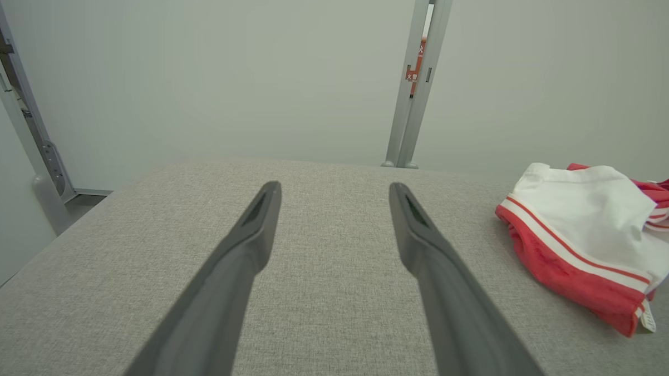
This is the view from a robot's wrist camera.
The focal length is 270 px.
### How far does pixel (565, 277) lie from the point of view of this shot?
Around 0.245 meters.

### How far does pixel (437, 157) lie from the point of view of this shot?
Around 0.785 meters.

### How far does pixel (359, 98) lie from the point of view of this shot?
Around 0.689 meters.

### How far does pixel (116, 93) lie from the point of view of this shot?
Around 0.663 meters.

### How far does pixel (448, 84) lie from the point of view of this shot?
Around 0.676 meters.

### How far does pixel (181, 39) lie from the point of view of this shot?
Around 0.604 meters.

### What distance is pixel (243, 85) from the camera at?
Close to 0.665 meters.

